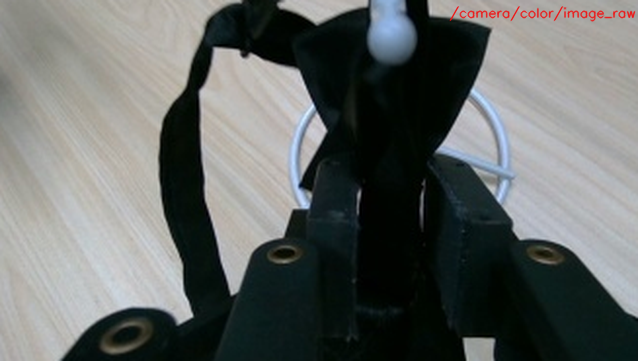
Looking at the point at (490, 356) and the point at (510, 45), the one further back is the point at (510, 45).
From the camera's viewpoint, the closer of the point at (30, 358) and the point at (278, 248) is the point at (278, 248).
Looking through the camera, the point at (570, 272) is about 6.4cm away.
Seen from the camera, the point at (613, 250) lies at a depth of 22.2cm.
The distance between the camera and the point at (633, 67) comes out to 26.1cm.
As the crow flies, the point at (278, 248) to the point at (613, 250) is 22.7cm.
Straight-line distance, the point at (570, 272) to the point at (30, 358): 28.7cm.
